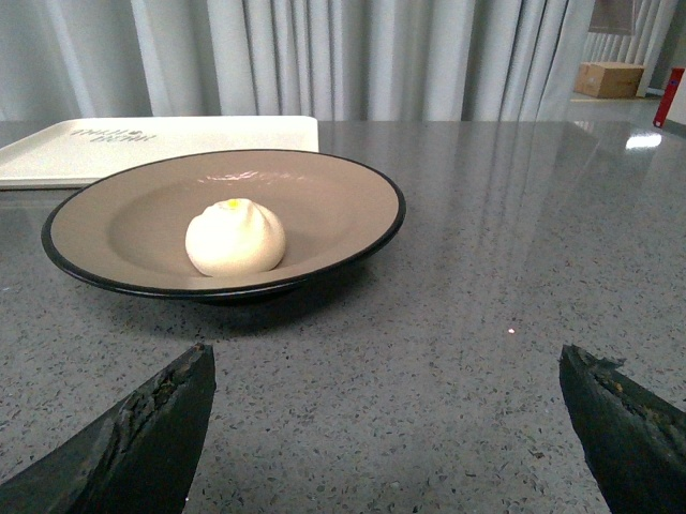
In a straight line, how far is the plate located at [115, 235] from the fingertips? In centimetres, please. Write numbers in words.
twenty-four centimetres
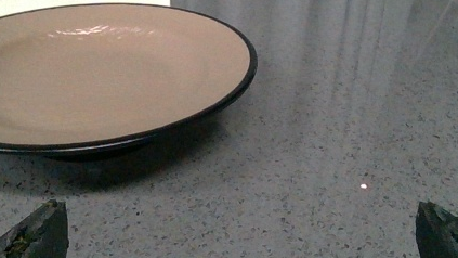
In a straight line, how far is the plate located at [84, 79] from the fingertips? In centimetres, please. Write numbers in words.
twenty-five centimetres
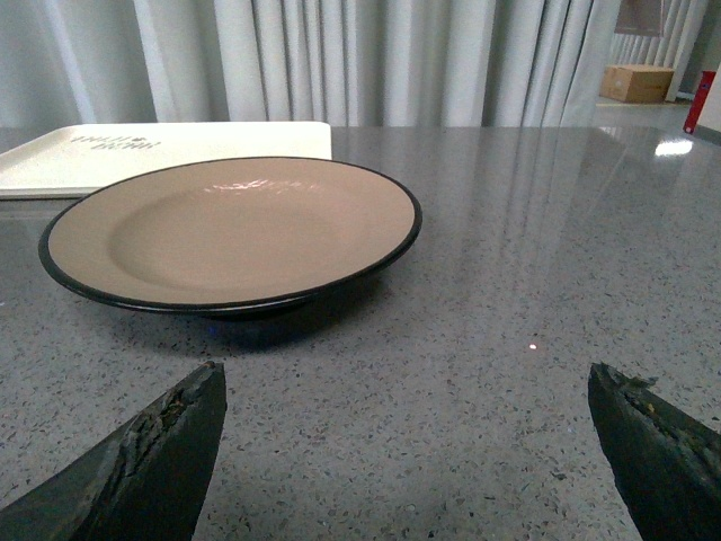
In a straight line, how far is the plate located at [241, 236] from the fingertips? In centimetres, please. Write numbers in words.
twenty-five centimetres
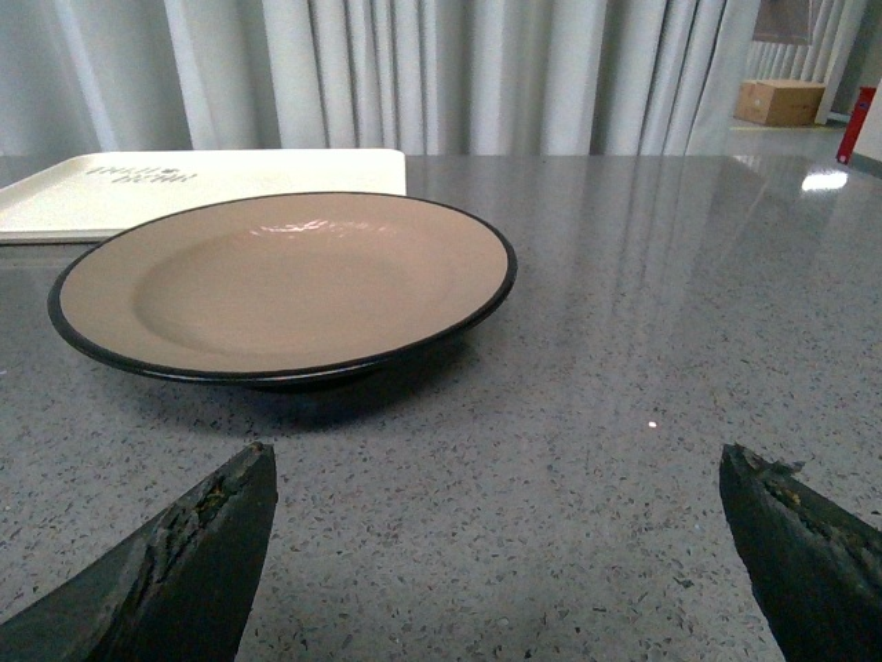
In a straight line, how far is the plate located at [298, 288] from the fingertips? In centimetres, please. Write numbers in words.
twenty-five centimetres
